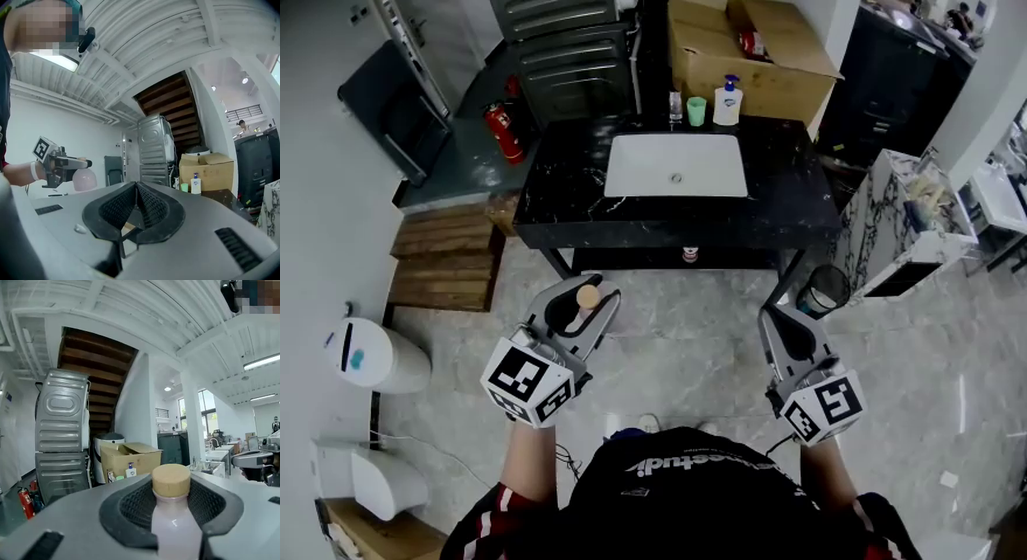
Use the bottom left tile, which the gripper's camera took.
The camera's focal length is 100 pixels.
1. Tell me the distance from the viewpoint to the spot at pixel (234, 381).
6.8 feet
2. Measure the straight-line distance from the spot at pixel (110, 450) to the spot at pixel (190, 452).
4.6 feet
3. Compare the depth of the spot at pixel (190, 452) and the spot at pixel (107, 479); which is closer to the camera?
the spot at pixel (107, 479)
4. Is the spot at pixel (256, 425) located more distant from the camera compared to the spot at pixel (170, 448)?
yes
